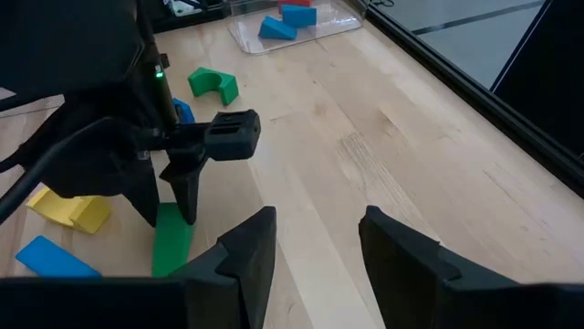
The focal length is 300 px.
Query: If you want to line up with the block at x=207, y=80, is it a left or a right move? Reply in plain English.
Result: With respect to the fingers, the block at x=207, y=80 is located on the left.
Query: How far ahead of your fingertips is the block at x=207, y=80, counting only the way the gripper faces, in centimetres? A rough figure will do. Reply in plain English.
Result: The forward offset of the block at x=207, y=80 from the gripper's fingertips along the gripper's pointing direction is 33 centimetres.
